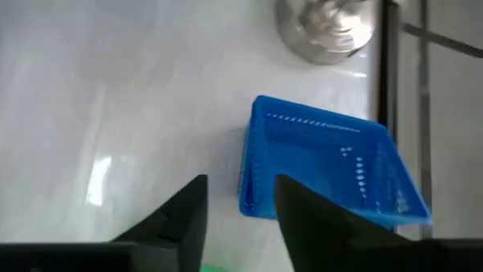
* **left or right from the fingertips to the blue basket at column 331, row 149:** Right
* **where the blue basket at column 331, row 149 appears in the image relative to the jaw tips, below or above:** Above
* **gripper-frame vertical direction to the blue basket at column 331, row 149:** Down
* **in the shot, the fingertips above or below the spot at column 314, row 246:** Above
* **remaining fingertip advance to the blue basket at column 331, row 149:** 21.0 cm
